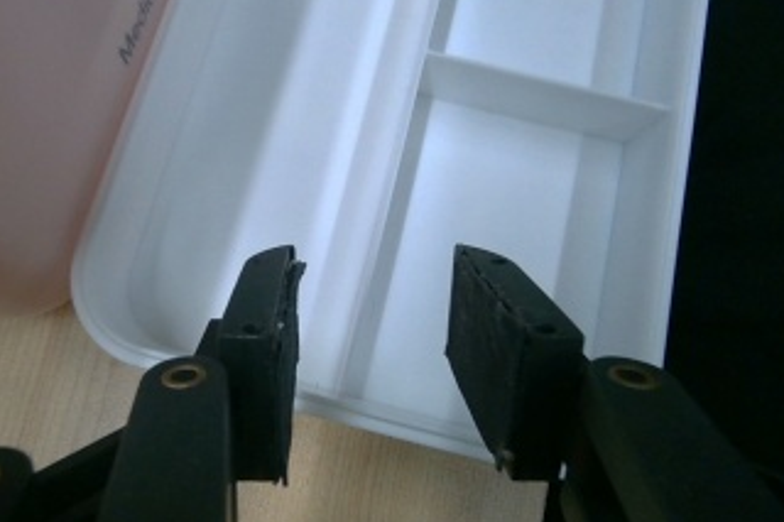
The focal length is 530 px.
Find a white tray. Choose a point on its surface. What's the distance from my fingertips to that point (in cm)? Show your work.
Where the fingertips would meet: pixel (364, 295), depth ≈ 11.4 cm
White tray: pixel (388, 111), depth ≈ 18.2 cm
Forward = object depth − fingertip depth = 18.2 − 11.4 = 6.8 cm
Right of the fingertips ≈ 1.4 cm
Down from the fingertips ≈ -5.8 cm
Total distance = √(forward² + right² + down²) = √(6.8² + 1.4² + (-5.8)²) = 9.0 cm
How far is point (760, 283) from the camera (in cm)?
16.9
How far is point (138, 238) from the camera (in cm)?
16.7
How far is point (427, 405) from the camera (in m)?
0.163
